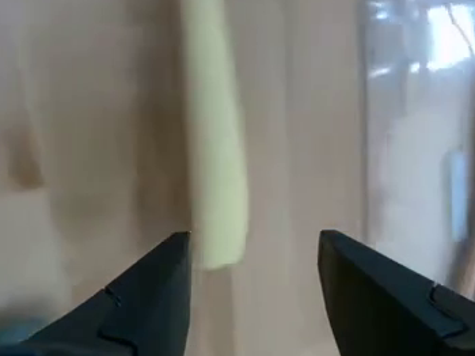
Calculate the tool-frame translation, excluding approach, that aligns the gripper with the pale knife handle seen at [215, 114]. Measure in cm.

Left by 1.3 cm and up by 2.4 cm.

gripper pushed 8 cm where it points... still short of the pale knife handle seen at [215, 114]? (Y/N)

N.

